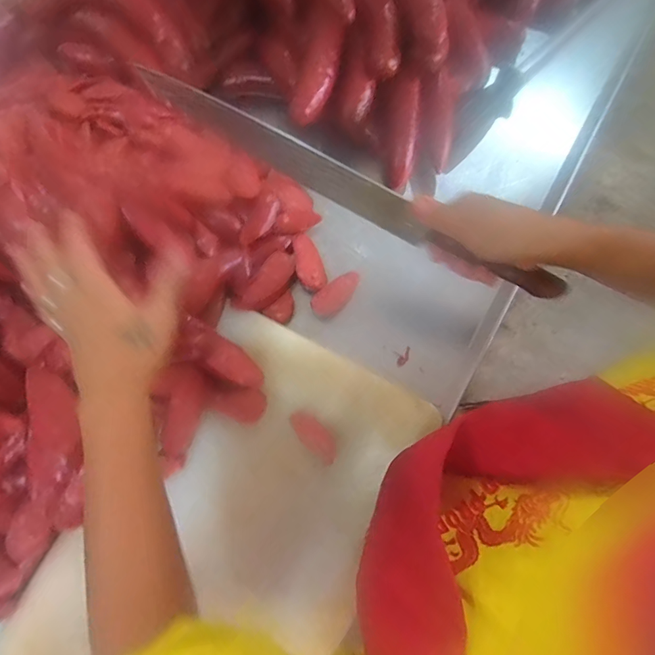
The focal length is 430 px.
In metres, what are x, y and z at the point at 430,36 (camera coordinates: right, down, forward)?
(0.110, -0.311, 0.456)

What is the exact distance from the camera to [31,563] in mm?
435

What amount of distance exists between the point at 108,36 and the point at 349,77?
11.94 inches

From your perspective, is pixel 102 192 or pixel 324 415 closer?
pixel 102 192

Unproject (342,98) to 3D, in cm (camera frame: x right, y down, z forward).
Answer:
(1.8, -26.9, 50.0)

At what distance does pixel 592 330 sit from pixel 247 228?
1.280m

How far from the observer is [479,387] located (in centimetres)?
138.9

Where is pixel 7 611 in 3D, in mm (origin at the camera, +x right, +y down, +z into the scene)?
(-320, 284, 426)

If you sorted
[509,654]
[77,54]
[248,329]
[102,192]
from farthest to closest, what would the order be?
1. [77,54]
2. [248,329]
3. [102,192]
4. [509,654]

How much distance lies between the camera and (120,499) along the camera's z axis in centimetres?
30.9

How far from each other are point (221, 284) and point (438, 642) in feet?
1.283

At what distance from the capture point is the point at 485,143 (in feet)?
1.848

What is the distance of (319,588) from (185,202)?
0.422m

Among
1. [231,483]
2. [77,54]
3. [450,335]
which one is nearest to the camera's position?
[231,483]

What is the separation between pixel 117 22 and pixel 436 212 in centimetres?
46.0

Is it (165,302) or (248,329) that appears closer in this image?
(165,302)

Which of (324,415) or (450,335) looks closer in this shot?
(324,415)

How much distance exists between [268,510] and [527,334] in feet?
4.005

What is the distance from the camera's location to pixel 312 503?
43.4 cm

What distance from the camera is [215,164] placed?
495 millimetres

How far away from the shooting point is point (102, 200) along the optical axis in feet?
1.265

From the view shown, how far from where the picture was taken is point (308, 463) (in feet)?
1.458

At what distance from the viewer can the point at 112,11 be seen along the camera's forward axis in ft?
1.672
